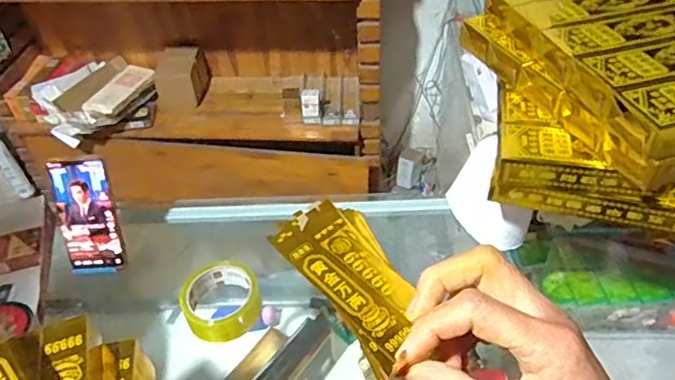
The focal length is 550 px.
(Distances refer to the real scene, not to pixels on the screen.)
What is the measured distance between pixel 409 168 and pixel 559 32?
133.0 centimetres

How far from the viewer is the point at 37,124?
169.4cm

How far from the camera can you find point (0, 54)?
157.6 cm

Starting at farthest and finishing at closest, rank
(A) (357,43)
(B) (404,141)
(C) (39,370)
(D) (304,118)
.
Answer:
(B) (404,141) > (D) (304,118) > (A) (357,43) > (C) (39,370)

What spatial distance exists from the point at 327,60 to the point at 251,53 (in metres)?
0.25

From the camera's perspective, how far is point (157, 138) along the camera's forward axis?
65.57 inches

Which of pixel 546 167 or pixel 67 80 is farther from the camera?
pixel 67 80

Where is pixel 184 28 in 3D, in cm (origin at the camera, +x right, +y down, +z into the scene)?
(-47.0, -49.7, 169.1)

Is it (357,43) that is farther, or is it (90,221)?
(357,43)

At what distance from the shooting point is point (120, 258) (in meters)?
0.72

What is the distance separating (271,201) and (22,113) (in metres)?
1.20

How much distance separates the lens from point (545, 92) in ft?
1.97

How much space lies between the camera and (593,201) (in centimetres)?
56.4

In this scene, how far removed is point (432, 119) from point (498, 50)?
50.40 inches

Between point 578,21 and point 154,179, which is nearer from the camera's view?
point 578,21

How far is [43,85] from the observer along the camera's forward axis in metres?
1.59

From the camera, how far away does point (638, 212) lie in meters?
0.55

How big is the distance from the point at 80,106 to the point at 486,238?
1317mm

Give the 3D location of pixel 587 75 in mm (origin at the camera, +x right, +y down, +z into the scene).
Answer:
(248, -114, 544)

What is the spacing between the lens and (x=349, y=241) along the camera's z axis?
0.69 m

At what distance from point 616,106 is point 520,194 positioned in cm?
13.0

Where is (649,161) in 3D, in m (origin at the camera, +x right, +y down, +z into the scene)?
(0.280, -0.026, 0.493)

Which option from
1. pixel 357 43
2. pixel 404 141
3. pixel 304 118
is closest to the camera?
pixel 357 43
